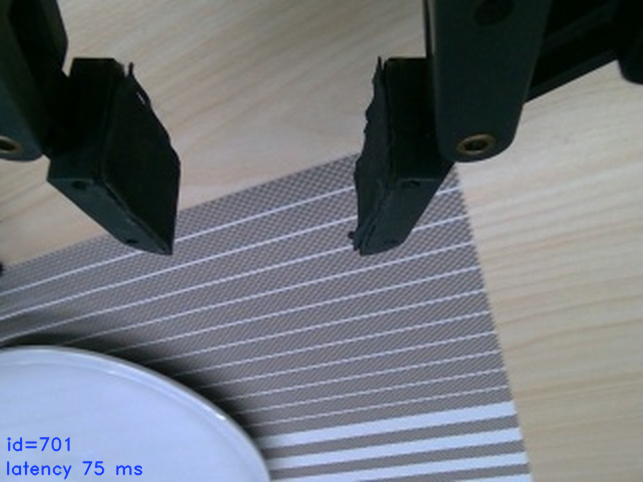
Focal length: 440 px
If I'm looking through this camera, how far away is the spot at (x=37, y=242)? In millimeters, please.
Approximately 192 millimetres

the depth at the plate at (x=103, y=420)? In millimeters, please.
Approximately 254 millimetres

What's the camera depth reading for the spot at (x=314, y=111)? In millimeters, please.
Approximately 153 millimetres

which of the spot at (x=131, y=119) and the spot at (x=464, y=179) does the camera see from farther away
The spot at (x=464, y=179)

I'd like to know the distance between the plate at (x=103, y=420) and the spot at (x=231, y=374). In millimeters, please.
Approximately 94 millimetres

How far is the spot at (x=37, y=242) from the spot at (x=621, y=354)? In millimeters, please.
Approximately 272 millimetres

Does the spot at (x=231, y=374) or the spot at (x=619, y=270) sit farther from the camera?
The spot at (x=231, y=374)

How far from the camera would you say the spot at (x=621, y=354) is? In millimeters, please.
Approximately 205 millimetres

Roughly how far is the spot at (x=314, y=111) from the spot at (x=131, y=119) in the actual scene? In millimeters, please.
Approximately 83 millimetres

